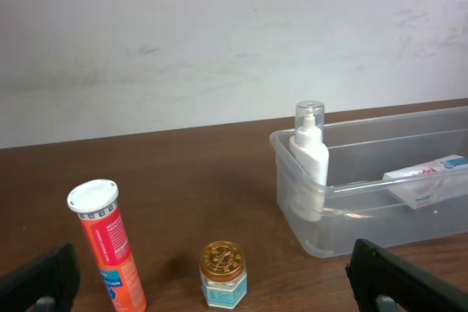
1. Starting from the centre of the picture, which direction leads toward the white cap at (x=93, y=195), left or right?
left
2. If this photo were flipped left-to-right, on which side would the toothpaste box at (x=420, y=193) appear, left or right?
left
